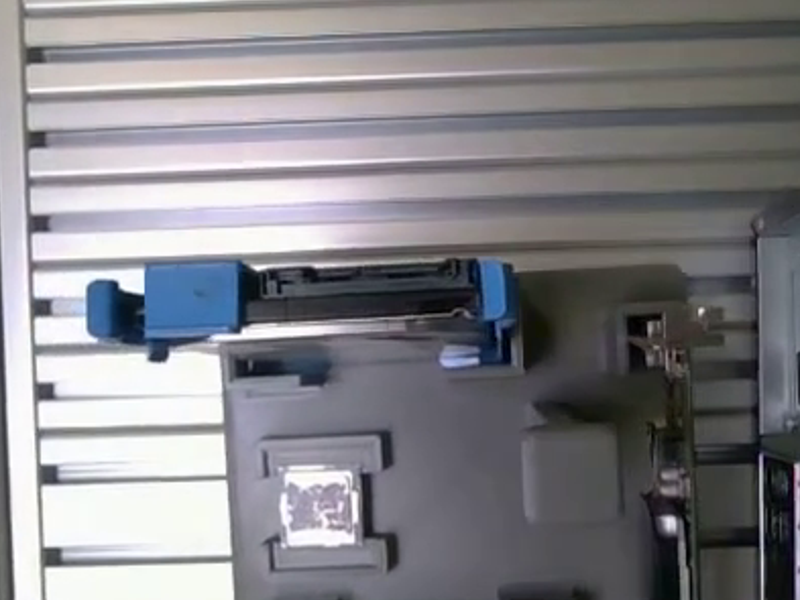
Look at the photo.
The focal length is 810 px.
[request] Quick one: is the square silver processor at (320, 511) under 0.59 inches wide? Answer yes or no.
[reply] No
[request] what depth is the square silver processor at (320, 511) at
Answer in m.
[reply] 0.360 meters
